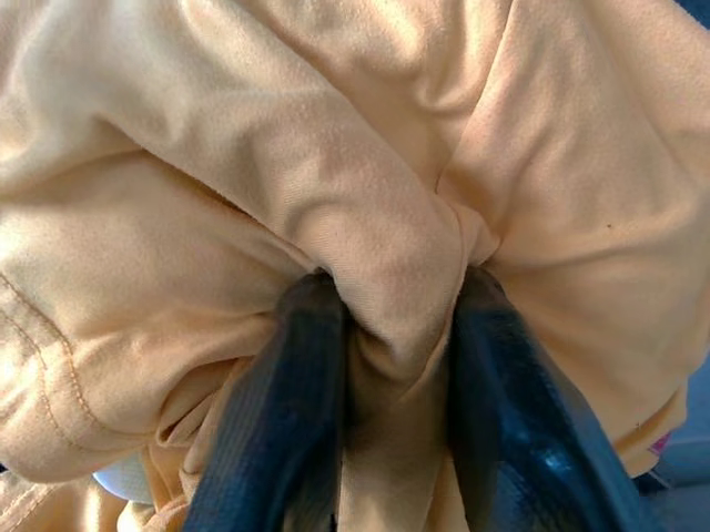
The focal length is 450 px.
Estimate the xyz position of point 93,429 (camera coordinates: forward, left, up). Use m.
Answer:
(0.085, 0.050, -0.032)

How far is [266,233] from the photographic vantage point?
0.08 m

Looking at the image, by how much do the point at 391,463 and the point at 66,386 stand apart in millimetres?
63

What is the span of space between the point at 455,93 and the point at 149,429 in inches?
3.41

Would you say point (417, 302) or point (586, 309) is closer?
point (417, 302)

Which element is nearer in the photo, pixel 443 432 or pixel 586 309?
pixel 443 432

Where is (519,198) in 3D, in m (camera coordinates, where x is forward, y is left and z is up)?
(0.092, -0.034, 0.013)

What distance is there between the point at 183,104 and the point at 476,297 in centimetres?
5.8

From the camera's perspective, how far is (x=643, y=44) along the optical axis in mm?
89

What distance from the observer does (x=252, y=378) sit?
63 millimetres

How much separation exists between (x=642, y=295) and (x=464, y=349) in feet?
0.19

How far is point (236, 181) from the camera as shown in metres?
0.07

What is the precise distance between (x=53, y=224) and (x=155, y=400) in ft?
0.13

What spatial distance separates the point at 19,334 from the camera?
0.09m

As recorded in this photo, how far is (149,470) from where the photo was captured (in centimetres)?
9.5

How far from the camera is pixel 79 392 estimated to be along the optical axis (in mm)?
85

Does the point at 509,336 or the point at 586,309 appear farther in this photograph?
the point at 586,309

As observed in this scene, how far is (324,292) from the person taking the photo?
75 mm

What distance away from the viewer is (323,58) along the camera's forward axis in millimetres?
77

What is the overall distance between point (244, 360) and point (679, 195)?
0.09 meters

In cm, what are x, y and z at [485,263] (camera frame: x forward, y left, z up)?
(10.0, -2.9, -0.1)
